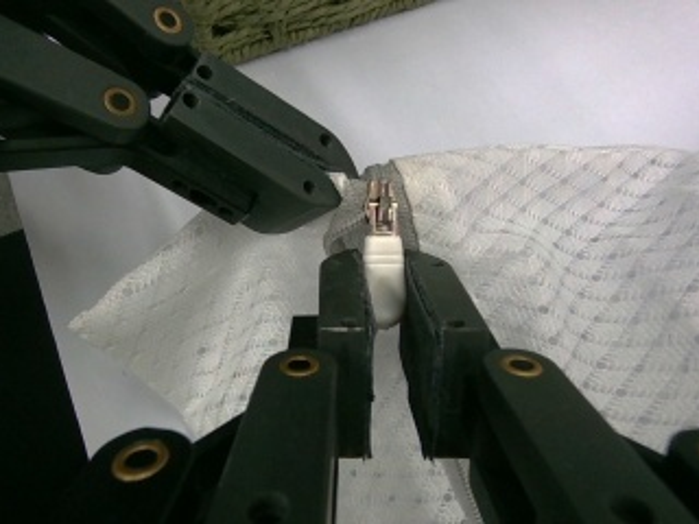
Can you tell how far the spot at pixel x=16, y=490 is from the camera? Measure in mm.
Maybe 128 millimetres.
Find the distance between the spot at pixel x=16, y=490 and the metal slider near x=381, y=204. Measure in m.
It's about 0.128 metres.
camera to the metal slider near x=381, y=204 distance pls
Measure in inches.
3.6 inches.
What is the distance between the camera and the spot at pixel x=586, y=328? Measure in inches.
Estimated at 5.8 inches.
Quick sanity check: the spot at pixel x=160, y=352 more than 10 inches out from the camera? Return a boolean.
false
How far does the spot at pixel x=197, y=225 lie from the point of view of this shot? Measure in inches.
Maybe 5.8 inches.
